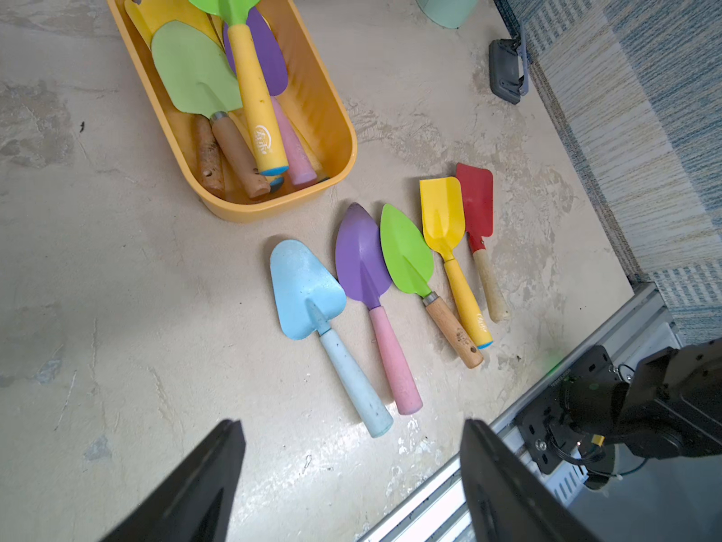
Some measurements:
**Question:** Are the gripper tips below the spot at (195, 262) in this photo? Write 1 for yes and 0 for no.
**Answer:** 1.

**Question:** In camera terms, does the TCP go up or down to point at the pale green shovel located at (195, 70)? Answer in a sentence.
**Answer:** For the jaws to point directly at the pale green shovel located at (195, 70), the camera frame direction is up.

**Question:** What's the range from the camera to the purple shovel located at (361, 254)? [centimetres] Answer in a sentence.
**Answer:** The depth of the purple shovel located at (361, 254) is 33.5 cm.

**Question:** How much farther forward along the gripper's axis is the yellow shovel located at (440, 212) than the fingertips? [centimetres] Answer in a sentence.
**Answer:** Depth-wise, along the approach, the yellow shovel located at (440, 212) lies in front of the fingers by 30.5 cm.

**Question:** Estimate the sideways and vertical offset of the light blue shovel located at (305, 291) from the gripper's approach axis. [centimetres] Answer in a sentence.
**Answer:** To line the gripper up with the light blue shovel located at (305, 291) in its own frame, it should move 4.8 cm left and 7.2 cm down.

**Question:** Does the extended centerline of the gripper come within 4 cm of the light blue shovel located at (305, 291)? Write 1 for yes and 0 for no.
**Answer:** 0

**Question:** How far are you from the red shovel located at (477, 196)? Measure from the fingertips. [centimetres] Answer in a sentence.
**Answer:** Measured at the fingertips, my distance to the red shovel located at (477, 196) is 38.7 cm.

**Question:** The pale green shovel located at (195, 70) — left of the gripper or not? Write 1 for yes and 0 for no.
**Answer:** 1

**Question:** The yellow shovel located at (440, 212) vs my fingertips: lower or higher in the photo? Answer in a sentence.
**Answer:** In the photo, the yellow shovel located at (440, 212) appears higher than the fingertips.

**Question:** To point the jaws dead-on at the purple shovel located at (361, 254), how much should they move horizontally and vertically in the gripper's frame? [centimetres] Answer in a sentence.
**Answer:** To line the gripper up with the purple shovel located at (361, 254) in its own frame, it should move 0.9 cm right and 5.5 cm down.

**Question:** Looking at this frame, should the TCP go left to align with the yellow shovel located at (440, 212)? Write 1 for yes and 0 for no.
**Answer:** 0

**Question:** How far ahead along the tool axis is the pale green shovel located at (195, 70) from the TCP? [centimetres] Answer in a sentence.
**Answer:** The remaining forward travel before the fingers are even with the pale green shovel located at (195, 70) is 27.2 cm.

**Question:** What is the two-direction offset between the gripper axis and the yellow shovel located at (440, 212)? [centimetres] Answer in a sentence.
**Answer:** Aligning the claw with the yellow shovel located at (440, 212) in the gripper's own frame takes 10.9 cm right and 3.0 cm down.

